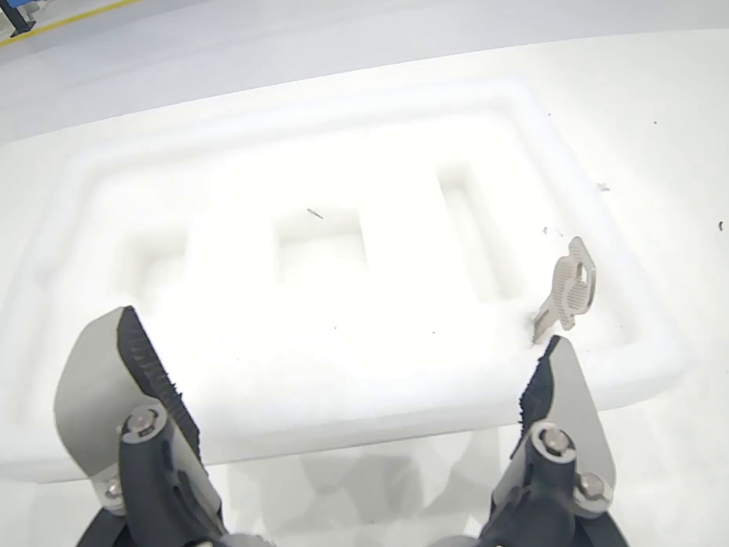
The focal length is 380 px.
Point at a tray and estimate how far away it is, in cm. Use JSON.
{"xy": [314, 404], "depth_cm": 14.9}
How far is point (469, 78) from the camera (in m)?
0.305
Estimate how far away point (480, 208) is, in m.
0.211
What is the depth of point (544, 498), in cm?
7.3
